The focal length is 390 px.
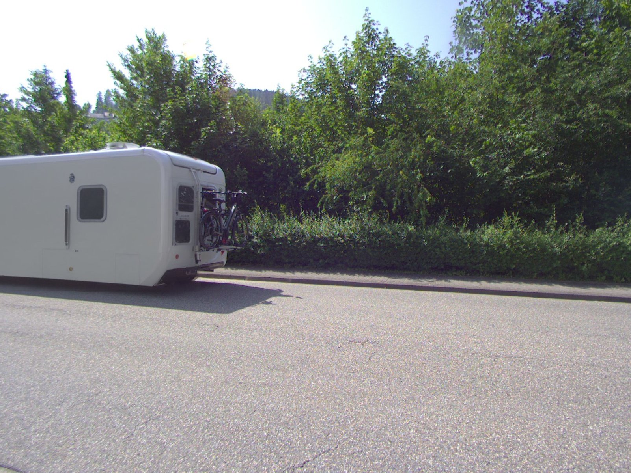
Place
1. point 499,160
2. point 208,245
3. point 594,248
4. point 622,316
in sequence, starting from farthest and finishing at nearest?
point 499,160
point 594,248
point 208,245
point 622,316

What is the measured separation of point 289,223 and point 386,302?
504cm

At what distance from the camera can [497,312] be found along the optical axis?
6033mm

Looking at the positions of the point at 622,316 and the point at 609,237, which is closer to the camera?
the point at 622,316

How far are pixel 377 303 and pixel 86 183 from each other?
6.07 meters

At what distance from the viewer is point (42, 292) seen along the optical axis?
7.30 metres

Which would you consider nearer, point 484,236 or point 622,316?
point 622,316

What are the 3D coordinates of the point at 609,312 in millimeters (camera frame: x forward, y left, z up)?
(6031, -4543, -1133)

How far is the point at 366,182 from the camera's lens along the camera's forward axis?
38.6 ft

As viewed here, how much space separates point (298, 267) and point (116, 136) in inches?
402

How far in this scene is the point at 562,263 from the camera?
917 cm

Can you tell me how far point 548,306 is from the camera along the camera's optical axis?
6.50 meters

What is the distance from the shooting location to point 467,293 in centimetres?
760

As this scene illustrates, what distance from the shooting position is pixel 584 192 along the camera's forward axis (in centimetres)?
1127

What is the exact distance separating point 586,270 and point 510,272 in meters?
1.55

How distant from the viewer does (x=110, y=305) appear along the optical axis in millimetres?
6426

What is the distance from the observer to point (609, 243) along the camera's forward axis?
8.64 meters

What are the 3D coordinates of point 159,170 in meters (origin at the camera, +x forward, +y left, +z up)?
(7.13, 2.87, 1.18)

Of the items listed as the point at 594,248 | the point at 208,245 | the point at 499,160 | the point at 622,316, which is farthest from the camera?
the point at 499,160

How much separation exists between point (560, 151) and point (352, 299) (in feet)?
25.7

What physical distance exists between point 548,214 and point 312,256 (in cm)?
672

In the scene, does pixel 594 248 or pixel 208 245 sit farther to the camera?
pixel 594 248

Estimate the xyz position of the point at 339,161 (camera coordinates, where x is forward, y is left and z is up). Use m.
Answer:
(10.72, -0.67, 2.00)
